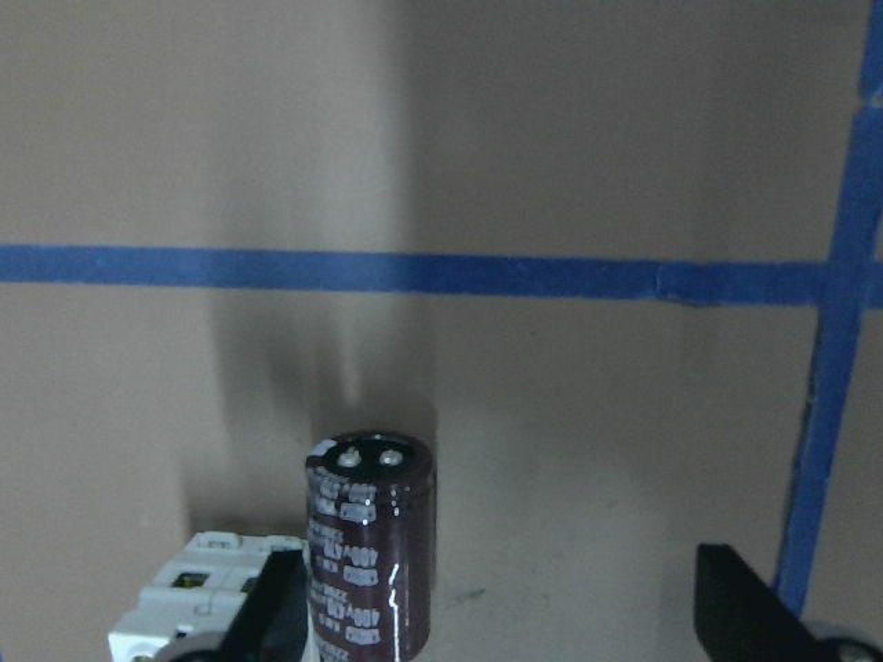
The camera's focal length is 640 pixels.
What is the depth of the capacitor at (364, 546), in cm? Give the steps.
True size ≈ 3.1 cm
Edges: (309, 546), (431, 546)
Apparent size = 431 − 309 = 122 px
Depth = focal length × true size ÷ apparent size = 640 × 3.1 ÷ 122 = 16.3 cm
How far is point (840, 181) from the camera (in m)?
0.150
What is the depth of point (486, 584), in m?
0.188
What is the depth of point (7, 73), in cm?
16.3
